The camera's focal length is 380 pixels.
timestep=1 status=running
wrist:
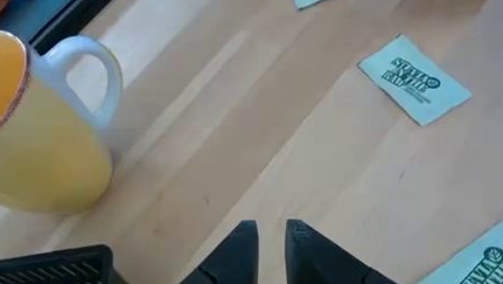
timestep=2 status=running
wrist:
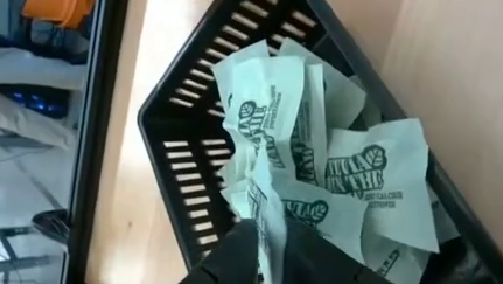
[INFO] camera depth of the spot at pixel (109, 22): 32 centimetres
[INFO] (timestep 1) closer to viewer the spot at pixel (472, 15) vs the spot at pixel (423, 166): The spot at pixel (423, 166)
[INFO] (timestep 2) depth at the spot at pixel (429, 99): 15 centimetres
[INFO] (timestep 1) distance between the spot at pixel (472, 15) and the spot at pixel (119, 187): 26 centimetres
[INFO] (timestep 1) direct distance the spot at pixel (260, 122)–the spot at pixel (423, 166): 10 centimetres
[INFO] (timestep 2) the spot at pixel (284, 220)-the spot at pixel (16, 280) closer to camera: The spot at pixel (284, 220)
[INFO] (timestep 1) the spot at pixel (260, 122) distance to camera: 26 centimetres
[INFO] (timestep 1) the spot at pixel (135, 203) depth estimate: 25 centimetres
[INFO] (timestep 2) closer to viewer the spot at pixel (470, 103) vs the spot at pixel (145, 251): The spot at pixel (470, 103)
